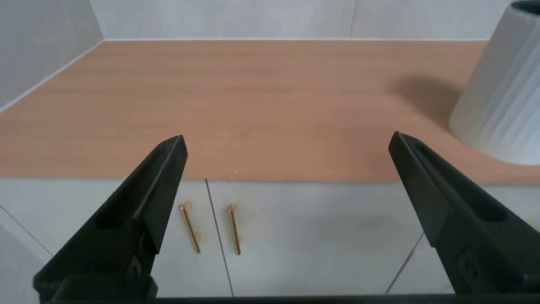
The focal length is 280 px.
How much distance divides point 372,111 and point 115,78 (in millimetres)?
574

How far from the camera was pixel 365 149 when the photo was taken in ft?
1.440

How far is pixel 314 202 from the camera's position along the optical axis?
437 millimetres

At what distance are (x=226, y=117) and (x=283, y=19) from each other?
461 mm

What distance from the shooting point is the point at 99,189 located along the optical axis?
418 mm

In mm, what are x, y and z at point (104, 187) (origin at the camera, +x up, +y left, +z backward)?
(-47, 247, -413)

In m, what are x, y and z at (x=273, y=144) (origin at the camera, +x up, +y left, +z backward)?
(0.018, -0.010, -0.447)

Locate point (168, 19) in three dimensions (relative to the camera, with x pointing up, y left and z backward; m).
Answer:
(0.406, 0.293, -0.807)

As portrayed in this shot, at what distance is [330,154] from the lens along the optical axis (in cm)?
42.9

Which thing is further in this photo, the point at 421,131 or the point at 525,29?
the point at 421,131

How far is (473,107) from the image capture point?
41.2 centimetres

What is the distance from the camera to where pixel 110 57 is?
73.3 cm

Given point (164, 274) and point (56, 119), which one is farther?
point (164, 274)

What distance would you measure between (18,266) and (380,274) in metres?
0.788

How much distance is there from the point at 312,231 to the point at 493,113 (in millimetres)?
337

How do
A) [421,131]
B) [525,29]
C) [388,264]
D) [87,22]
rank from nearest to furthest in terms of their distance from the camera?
1. [525,29]
2. [421,131]
3. [388,264]
4. [87,22]

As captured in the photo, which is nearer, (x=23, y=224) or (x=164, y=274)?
(x=23, y=224)

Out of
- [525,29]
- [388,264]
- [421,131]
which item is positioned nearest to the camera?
[525,29]

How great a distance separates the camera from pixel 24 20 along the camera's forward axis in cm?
59.7

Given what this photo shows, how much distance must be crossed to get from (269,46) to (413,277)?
71.6 centimetres

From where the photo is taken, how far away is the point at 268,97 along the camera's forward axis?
566 mm

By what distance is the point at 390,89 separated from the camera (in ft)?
1.947

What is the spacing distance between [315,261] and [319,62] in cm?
48.5
